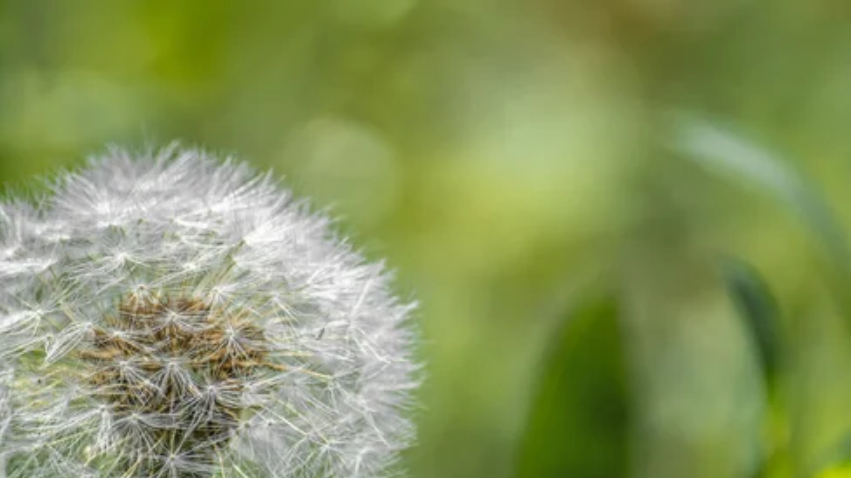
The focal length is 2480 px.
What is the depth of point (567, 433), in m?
0.282
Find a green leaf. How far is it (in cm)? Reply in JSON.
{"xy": [576, 428], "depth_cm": 28.1}
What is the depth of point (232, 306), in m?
0.222
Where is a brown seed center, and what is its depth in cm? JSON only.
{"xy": [175, 372], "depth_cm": 21.2}
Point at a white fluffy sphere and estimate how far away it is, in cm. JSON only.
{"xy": [171, 368], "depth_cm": 21.3}
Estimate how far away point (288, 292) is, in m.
0.231
